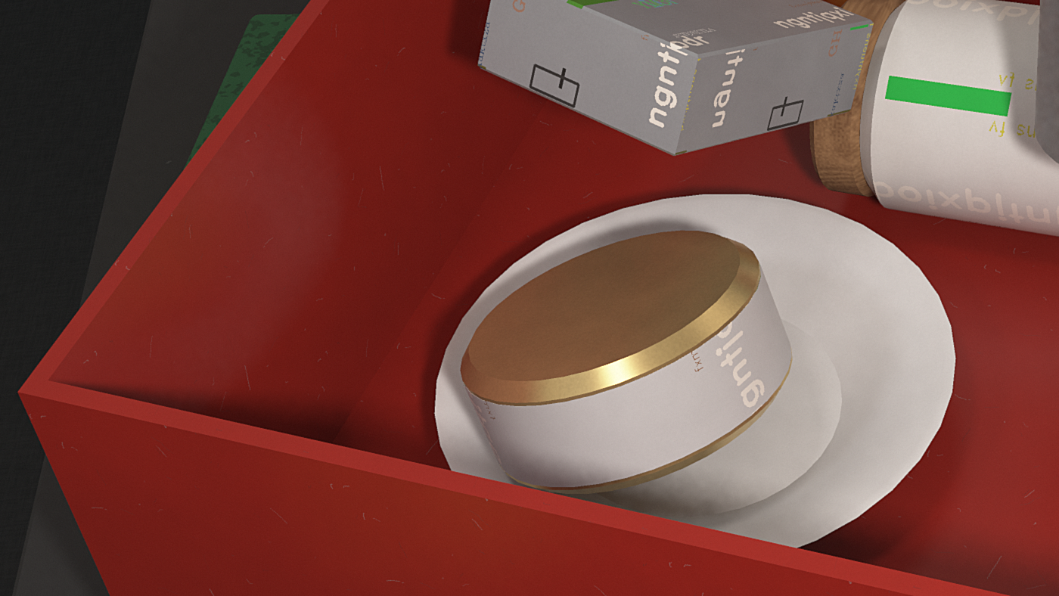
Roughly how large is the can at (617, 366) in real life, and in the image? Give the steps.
True span ~ 8.3 cm
Edges: (480, 422), (774, 304)
Span in pixels = sqrt((774 - 480)**2 + (422 - 304)**2) = 317 px
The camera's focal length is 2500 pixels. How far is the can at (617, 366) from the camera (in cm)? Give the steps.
Depth = focal length * true span / span in pixels = 2500 * 8.3 / 317 = 65.5 cm
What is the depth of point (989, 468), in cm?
67.0
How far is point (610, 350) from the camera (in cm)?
63.8
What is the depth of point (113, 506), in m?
0.60
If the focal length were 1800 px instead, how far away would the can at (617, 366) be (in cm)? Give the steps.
Depth = focal length * true span / span in pixels = 1800 * 8.3 / 317 = 47.1 cm
